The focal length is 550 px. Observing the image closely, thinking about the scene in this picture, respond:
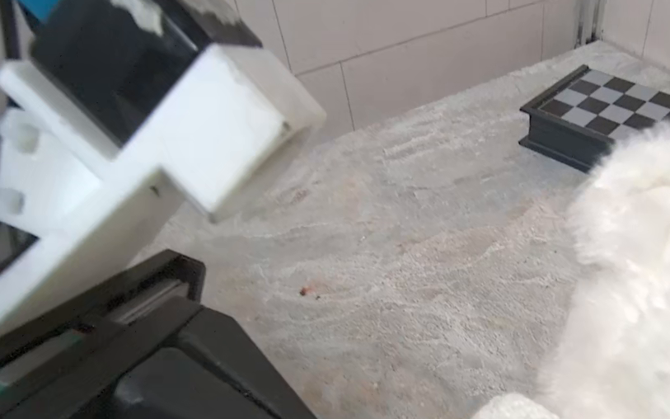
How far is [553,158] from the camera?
556 millimetres

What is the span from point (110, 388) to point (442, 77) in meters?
0.683

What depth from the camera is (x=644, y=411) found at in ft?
0.397

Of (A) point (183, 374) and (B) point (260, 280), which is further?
(B) point (260, 280)

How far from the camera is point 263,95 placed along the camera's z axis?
4.64 inches

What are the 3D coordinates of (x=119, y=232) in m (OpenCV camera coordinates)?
(-0.047, 0.006, 0.145)

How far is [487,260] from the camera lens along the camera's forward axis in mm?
464

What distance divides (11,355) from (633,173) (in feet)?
0.537

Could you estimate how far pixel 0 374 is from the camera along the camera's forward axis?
5.25 inches

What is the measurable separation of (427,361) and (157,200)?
0.296 meters

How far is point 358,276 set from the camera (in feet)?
1.571

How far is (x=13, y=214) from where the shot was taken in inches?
6.12

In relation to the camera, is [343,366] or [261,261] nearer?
[343,366]

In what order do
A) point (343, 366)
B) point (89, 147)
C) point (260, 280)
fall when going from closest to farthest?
point (89, 147) < point (343, 366) < point (260, 280)

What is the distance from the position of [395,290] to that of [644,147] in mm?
312

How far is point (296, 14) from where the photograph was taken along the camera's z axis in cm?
66.2

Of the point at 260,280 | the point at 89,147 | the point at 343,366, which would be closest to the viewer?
the point at 89,147

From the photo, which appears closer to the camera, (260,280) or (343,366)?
(343,366)

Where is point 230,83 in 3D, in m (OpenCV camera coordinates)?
(-0.018, -0.021, 0.118)

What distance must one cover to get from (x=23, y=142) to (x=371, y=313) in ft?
1.066

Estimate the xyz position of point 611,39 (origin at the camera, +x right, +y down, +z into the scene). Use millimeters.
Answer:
(398, -232, 771)

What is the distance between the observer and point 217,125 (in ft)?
0.397

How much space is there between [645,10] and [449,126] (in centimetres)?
33.0
